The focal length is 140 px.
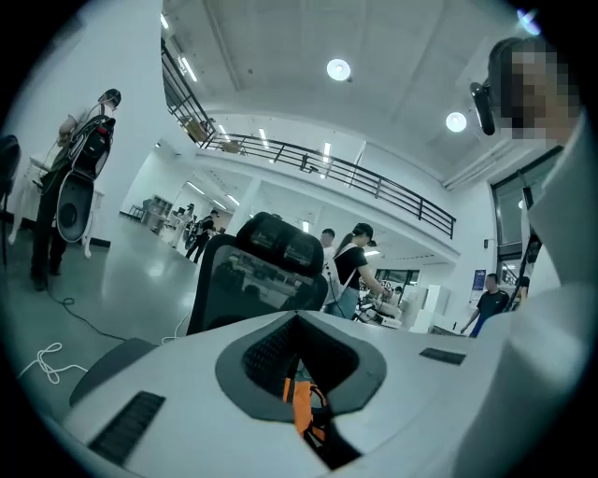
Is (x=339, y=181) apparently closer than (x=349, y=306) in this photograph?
No

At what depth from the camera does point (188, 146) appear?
2.768 m

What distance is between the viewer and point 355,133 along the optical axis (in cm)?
325.8

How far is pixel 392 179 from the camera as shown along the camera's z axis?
125.01 inches

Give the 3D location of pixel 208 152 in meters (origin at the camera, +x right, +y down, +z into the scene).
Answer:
(-2.395, -2.316, 3.025)

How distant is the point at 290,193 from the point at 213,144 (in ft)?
10.349

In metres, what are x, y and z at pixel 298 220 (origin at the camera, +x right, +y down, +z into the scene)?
(-0.026, -0.653, 4.810)

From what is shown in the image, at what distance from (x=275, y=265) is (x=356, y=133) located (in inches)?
175.34

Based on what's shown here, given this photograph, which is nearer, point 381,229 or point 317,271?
point 317,271

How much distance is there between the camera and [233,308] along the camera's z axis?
0.432 m

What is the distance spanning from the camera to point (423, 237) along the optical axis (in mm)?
2663

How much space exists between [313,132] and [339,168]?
101.63 inches

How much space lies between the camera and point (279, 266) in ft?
1.813

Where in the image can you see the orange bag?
[302,403]

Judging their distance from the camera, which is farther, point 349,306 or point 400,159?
point 400,159

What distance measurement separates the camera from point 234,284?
0.460 metres

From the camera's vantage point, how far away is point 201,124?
294.2 centimetres

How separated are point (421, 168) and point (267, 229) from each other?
522.3 centimetres
